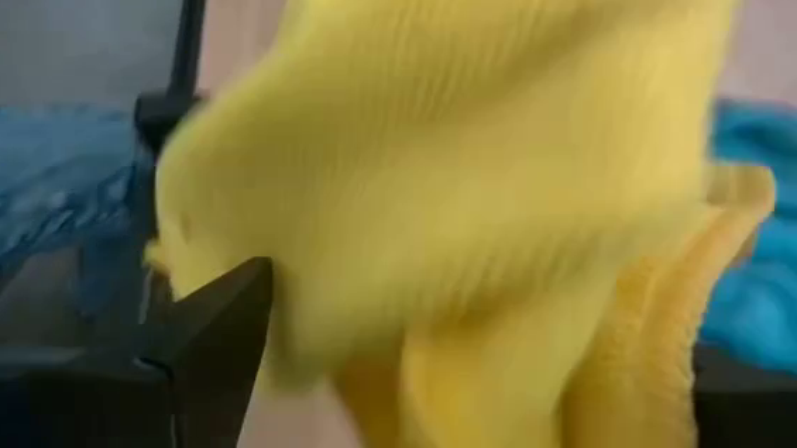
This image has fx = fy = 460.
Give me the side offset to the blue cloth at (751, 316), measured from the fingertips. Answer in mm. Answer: 204 millimeters right, more or less.
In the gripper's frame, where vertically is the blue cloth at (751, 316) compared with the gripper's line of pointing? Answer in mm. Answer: You need 90 millimeters down.
